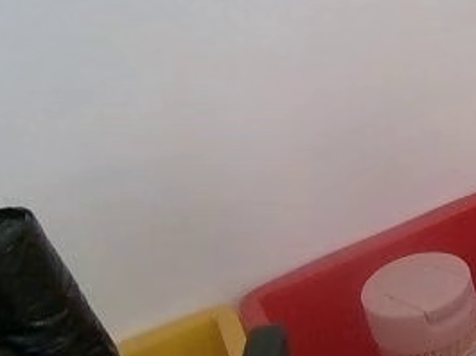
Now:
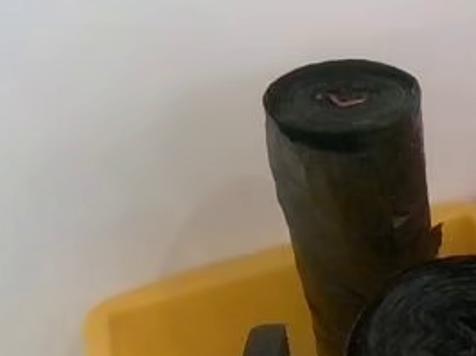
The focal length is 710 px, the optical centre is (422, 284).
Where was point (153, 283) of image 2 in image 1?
out of view
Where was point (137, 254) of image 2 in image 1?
out of view
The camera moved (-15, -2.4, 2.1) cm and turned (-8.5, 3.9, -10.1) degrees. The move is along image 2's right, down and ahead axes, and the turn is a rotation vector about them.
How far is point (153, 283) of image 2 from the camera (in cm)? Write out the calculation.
In image 1: out of view, so can't triangulate
Depth ≈ 30.7 cm
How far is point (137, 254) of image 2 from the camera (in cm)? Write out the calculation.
In image 1: out of view, so can't triangulate
Depth ≈ 29.5 cm
